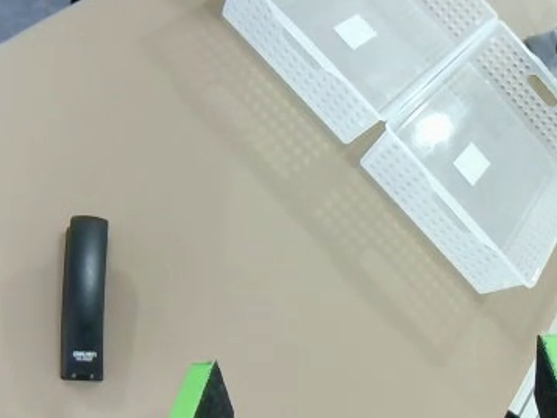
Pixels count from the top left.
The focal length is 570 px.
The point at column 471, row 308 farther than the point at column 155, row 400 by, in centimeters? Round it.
Depth-wise, the point at column 471, row 308 exceeds the point at column 155, row 400 by 15 centimetres.
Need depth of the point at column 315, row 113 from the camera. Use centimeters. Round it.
The point at column 315, row 113 lies at roughly 57 centimetres from the camera.
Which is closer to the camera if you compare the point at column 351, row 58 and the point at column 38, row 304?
Between the point at column 351, row 58 and the point at column 38, row 304, the lens is nearest to the point at column 38, row 304.
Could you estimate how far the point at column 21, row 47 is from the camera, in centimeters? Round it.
As far as I can tell, the point at column 21, row 47 is 47 centimetres from the camera.
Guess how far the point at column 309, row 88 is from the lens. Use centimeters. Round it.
Looking through the camera, the point at column 309, row 88 is about 55 centimetres away.
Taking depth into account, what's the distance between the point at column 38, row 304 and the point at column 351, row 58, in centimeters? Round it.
In the real scene, the point at column 38, row 304 and the point at column 351, row 58 are separated by 42 centimetres, point to point.
